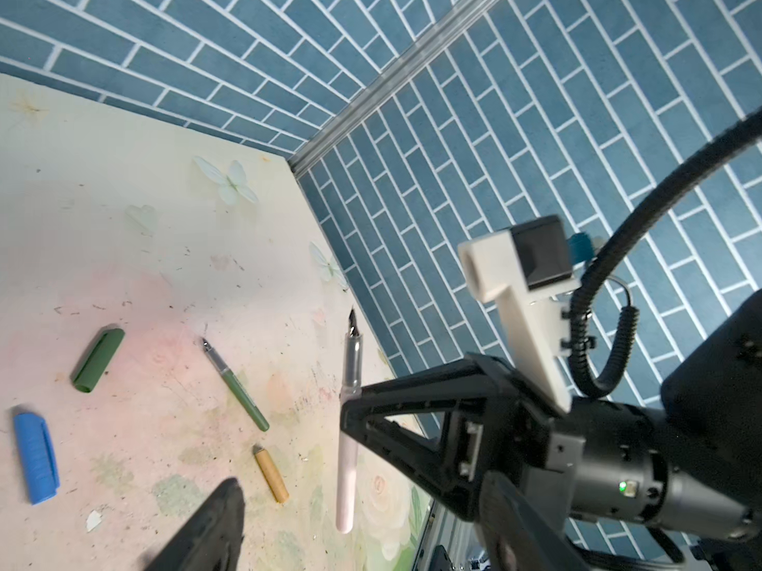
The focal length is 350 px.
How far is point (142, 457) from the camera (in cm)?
30.2
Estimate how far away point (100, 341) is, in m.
0.31
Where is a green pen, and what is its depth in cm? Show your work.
Location: (216, 359)
Endpoints: (202, 339), (266, 430)
Size in pixels = √((266 − 202)² + (430 − 339)²) = 111 px
Physical size ≈ 12.3 cm
Distance = focal length × physical size / size in pixels = 350 × 12.3 / 111 = 38.8 cm
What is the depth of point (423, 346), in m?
0.77
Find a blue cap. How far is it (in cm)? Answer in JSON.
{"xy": [36, 448], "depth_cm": 24.4}
